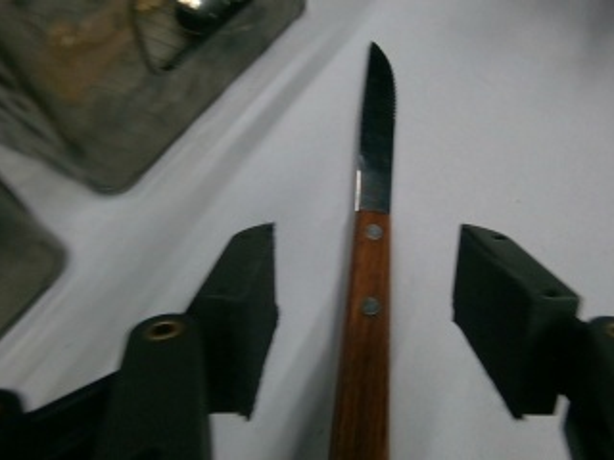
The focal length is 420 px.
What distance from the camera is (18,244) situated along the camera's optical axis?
0.394 ft

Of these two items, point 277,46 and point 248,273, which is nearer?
point 248,273

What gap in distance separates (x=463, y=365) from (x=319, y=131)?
0.352 feet

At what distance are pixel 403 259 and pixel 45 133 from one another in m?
0.125

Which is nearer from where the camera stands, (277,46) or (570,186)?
(570,186)

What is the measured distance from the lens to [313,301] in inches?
5.43

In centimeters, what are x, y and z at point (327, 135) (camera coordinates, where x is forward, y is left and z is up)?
(17.7, -0.9, 4.0)

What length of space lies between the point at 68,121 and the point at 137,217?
0.131ft

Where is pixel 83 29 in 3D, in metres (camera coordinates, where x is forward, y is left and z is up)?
(0.113, 0.060, 0.054)

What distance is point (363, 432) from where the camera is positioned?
0.108 m

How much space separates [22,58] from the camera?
106mm

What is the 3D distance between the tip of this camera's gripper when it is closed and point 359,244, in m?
0.027

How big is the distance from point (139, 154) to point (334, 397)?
0.108 meters

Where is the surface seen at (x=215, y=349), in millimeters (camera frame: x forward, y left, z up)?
(71, 15, -20)

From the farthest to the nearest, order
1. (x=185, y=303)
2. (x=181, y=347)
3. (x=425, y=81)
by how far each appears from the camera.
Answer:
(x=425, y=81)
(x=185, y=303)
(x=181, y=347)

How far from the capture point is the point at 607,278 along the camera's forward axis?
0.144m

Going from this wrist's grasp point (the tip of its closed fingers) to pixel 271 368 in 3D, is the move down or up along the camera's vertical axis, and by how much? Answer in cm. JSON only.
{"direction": "down", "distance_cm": 3.6}

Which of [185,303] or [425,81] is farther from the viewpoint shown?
[425,81]

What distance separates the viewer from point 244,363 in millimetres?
72

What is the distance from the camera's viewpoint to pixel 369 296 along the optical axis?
129mm

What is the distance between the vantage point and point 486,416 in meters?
0.120

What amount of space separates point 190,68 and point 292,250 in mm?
80

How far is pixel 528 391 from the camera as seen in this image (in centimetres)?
6.9

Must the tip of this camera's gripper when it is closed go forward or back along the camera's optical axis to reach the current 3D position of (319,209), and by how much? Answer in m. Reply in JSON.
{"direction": "forward", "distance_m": 0.045}

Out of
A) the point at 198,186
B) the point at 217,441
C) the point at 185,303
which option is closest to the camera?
the point at 217,441

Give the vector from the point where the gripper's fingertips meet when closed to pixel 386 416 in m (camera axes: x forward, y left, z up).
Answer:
(0.000, -0.005, -0.045)

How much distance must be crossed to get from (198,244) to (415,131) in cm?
10.3
